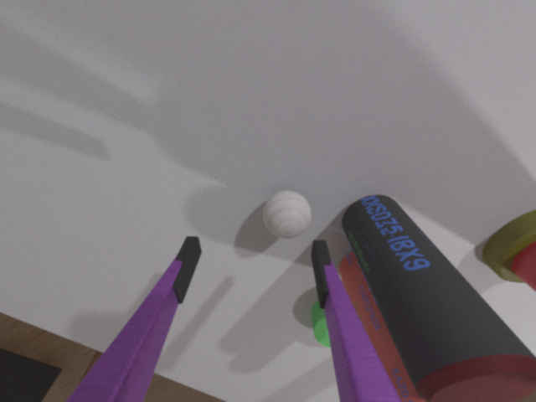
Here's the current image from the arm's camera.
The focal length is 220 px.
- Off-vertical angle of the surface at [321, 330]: 90°
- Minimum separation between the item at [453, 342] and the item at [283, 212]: 36 mm
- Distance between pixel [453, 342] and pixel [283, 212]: 112 mm
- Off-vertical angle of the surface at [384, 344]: 0°
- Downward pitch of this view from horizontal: 57°
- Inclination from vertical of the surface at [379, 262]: 0°
